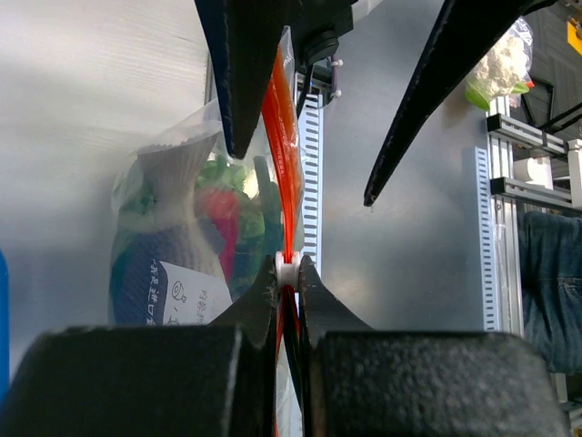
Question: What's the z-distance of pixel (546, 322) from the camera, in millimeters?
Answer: 813mm.

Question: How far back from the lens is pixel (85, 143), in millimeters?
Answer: 323mm.

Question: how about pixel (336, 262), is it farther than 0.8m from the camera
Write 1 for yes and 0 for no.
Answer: 0

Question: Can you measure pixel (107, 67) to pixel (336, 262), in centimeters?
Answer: 32.8cm.

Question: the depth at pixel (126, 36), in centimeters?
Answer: 35.2cm.

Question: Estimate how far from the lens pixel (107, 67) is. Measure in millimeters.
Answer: 340mm.

